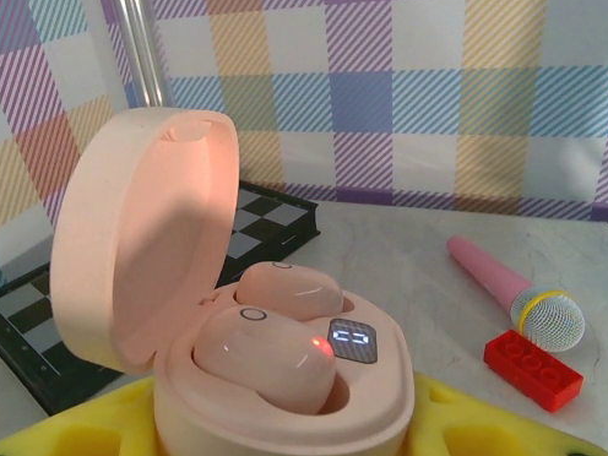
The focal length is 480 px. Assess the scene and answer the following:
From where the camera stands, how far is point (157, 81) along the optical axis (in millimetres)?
749

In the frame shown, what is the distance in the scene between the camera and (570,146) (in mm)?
625

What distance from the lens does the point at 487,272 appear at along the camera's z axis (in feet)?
1.569

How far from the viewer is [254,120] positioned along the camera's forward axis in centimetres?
75.4

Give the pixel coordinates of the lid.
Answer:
(141,247)

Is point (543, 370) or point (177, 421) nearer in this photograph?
point (177, 421)

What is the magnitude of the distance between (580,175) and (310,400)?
683 millimetres

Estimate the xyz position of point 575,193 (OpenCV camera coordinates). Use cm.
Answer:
(35.9, -4.7, 65.0)

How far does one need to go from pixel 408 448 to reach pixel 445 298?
17.39 inches

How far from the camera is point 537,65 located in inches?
23.27

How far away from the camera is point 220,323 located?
69mm

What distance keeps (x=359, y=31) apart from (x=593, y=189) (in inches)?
14.56

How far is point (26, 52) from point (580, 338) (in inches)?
25.86

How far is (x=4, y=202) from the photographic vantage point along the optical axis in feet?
1.800

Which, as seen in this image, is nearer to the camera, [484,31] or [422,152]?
[484,31]

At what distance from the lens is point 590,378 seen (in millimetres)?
390

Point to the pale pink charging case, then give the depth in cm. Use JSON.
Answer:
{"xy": [288, 418], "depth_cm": 5.9}

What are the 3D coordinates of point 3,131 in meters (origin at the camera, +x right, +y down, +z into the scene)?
(-0.351, -0.112, 0.540)

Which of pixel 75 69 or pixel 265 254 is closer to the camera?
pixel 265 254
